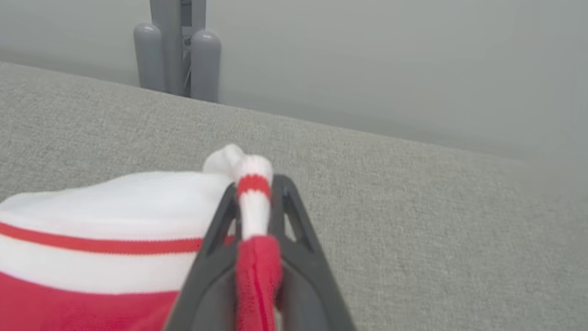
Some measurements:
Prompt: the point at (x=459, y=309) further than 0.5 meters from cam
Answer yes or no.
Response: no

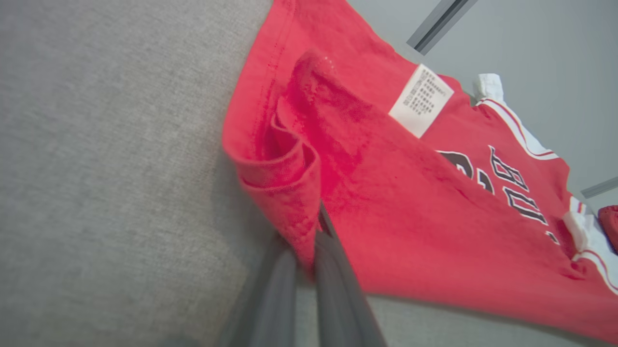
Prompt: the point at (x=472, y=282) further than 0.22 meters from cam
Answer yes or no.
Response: no

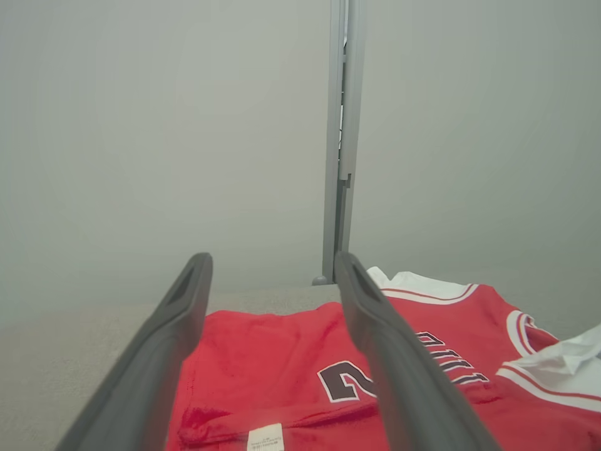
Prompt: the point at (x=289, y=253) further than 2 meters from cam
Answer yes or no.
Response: no

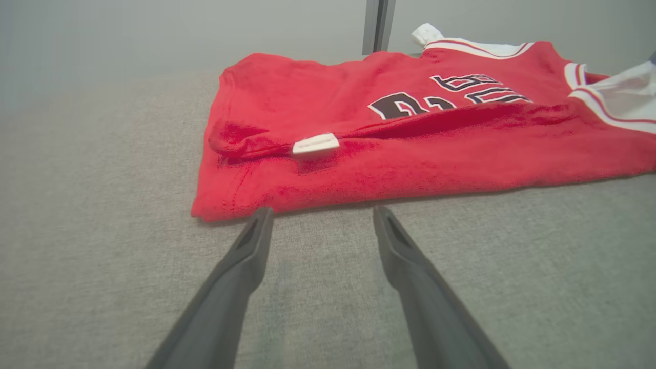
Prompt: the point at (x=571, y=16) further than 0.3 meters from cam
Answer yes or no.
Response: yes

